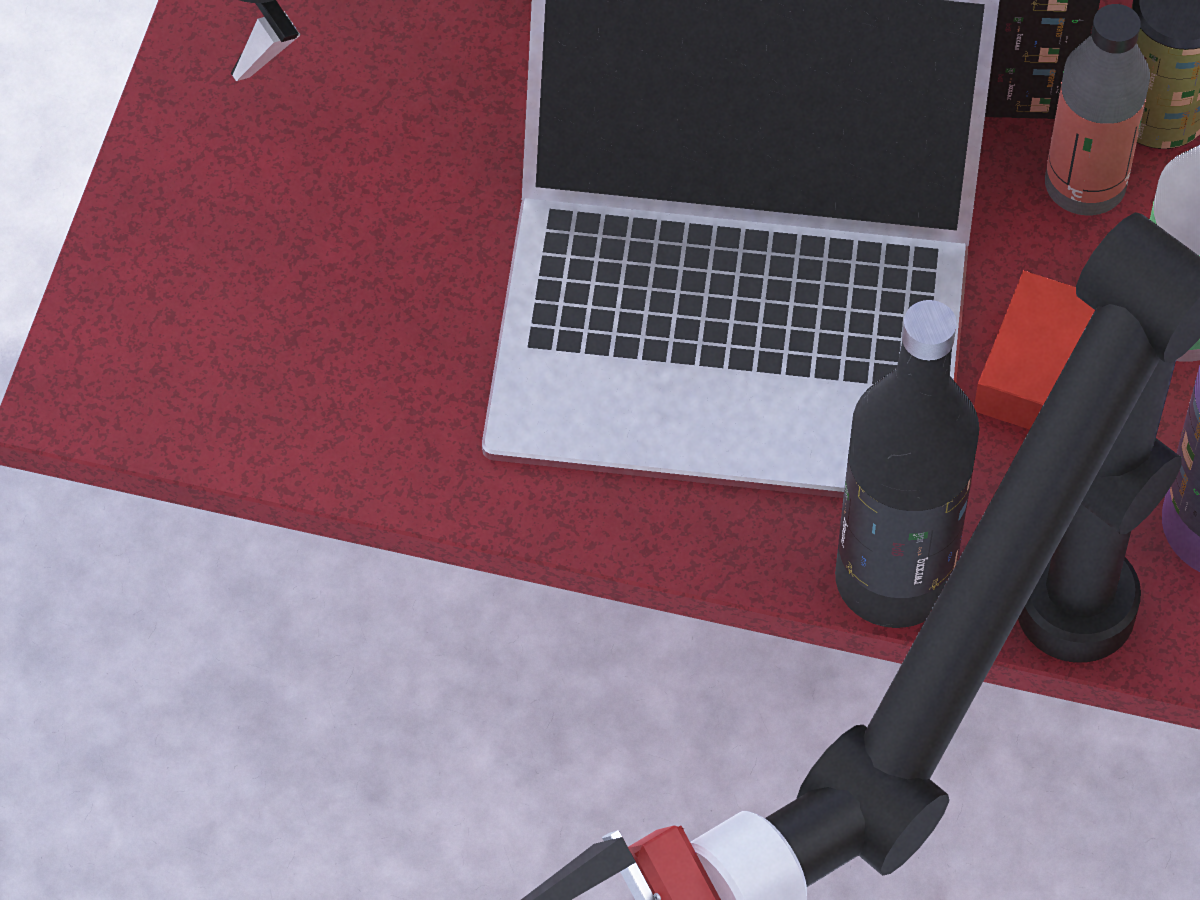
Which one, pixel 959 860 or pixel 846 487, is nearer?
pixel 846 487

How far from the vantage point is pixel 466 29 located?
2.585 metres

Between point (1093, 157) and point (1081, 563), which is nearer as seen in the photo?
point (1081, 563)

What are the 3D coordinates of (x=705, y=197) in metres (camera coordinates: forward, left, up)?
(2.481, -0.071, 0.170)

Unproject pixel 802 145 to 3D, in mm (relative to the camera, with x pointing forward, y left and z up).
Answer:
(2452, -134, 202)

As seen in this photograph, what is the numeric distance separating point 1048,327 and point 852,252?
0.147 m

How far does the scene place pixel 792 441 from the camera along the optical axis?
2400 mm

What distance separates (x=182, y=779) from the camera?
3240 mm

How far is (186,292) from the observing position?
2473 millimetres

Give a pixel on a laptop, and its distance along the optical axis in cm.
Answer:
(731, 228), 248.3 cm

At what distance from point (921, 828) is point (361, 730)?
1.286 meters

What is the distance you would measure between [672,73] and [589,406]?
0.747 ft

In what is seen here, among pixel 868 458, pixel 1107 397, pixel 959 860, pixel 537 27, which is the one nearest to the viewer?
pixel 1107 397

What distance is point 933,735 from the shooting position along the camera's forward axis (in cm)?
202.5

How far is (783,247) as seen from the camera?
8.122ft

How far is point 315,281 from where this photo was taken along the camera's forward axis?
2478mm

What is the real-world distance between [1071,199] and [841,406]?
0.748 ft

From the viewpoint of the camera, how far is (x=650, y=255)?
8.112 ft
